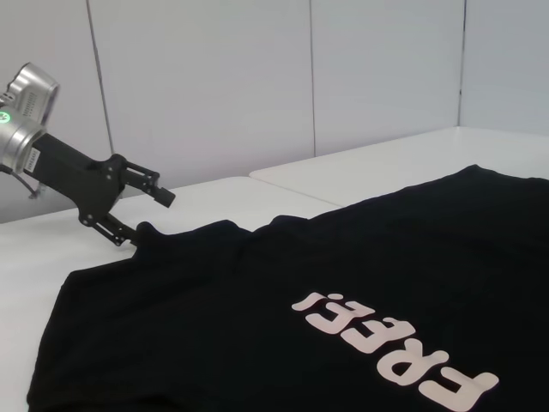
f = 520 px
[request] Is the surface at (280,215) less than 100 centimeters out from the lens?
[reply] yes
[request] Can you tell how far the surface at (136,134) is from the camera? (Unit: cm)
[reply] Its depth is about 86.6 centimeters.
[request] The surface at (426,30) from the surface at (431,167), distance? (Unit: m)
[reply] That's roughly 0.386 meters.
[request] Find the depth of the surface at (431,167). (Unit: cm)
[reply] Roughly 89.5 centimeters.
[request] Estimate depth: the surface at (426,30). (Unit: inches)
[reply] Around 44.1 inches.
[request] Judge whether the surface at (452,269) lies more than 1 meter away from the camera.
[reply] no
